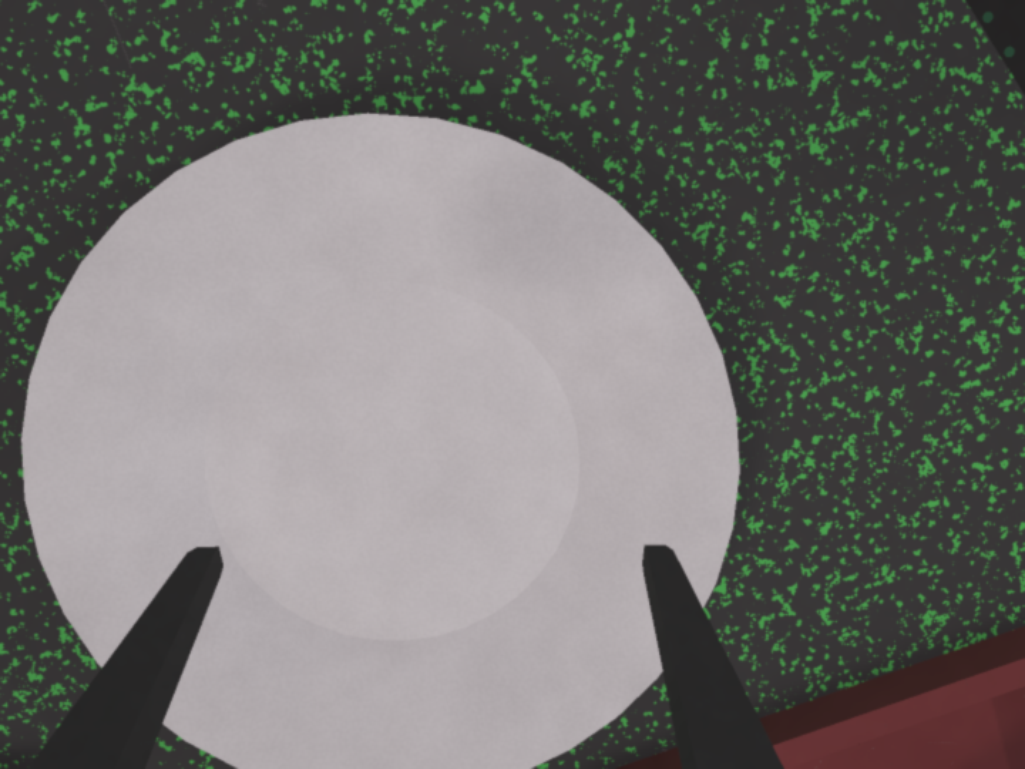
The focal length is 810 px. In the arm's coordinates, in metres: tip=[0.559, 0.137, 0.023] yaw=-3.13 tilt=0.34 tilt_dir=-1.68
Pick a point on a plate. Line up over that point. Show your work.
Plate: at (382, 445)
Where the gripper would land: (446, 435)
Offset right in the image ≈ -0.014 m
Offset up in the image ≈ -0.002 m
Image right, in the arm's axes = (cos(yaw), sin(yaw)) = (cos(-3.13), sin(-3.13)) = (-1.000, -0.012)
Image up, in the arm's axes = (-sin(yaw), cos(yaw)) = (0.012, -1.000)
Move = offset right × image right + offset up × image up = -0.014 × (-1.000, -0.012) + (-0.002) × (0.012, -1.000) = (0.014, 0.002) m
Goal = tip + move = (0.559, 0.137) + (0.014, 0.002) = (0.573, 0.139) m
Length of the move = √(0.014² + 0.002²) = 0.014 m
Lined up before the move (within 0.02 m)? 0.014 < 0.02, so yes
